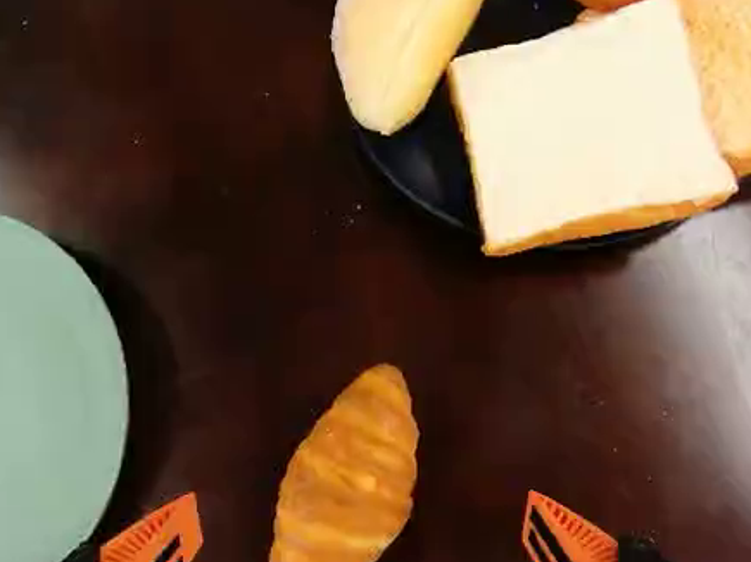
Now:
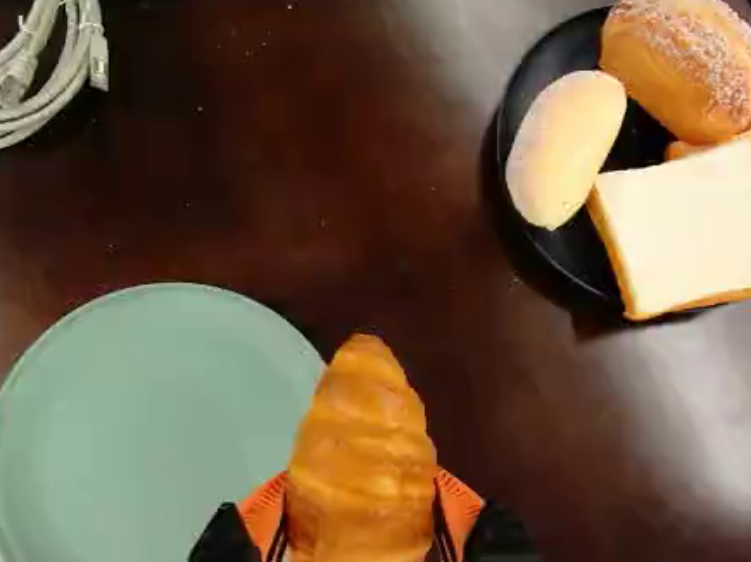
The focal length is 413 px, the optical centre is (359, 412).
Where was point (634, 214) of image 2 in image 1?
[496, 110]
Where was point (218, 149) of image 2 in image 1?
[38, 63]
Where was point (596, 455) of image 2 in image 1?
[442, 437]
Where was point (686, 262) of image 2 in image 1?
[562, 172]
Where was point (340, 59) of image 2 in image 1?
out of view
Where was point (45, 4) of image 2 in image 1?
out of view
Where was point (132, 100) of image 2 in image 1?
out of view
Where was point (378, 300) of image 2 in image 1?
[191, 233]
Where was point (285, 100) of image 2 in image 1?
[113, 2]
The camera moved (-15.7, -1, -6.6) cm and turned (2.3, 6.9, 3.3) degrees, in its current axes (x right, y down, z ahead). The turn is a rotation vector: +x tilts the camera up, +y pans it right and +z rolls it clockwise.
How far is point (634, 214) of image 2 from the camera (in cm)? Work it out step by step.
Match in image 1: (496, 110)
Lens distortion: small
Without the rotation = (496, 110) rotated by (-2.3, -6.9, -3.3) degrees = (424, 137)
Disparity in x = 424 - 634 = -210 px
Pixels from centre = 424 - 359 = 65 px
Depth = (focal length * move right - pixels from centre * move ahead) / disparity = (413 * (-15.7) - 65 * (-6.6)) / (-210) = (-6484.1 - (-429)) / (-210) = -6055.1 / (-210) = 28.8 cm
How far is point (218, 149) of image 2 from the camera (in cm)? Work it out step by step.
Match in image 1: (38, 63)
Lens distortion: too large to triangulate
Depth by eye ≈ 32.1 cm
